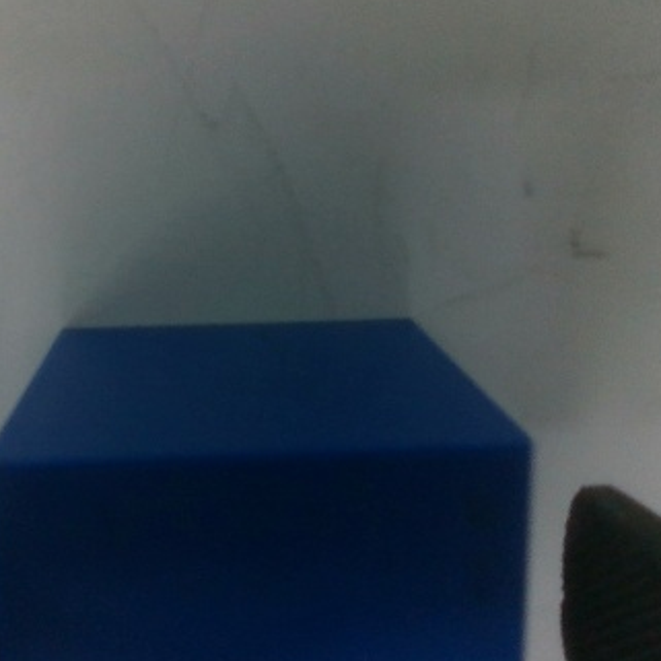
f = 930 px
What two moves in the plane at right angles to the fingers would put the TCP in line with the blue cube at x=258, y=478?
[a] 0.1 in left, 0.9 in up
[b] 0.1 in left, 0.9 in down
a
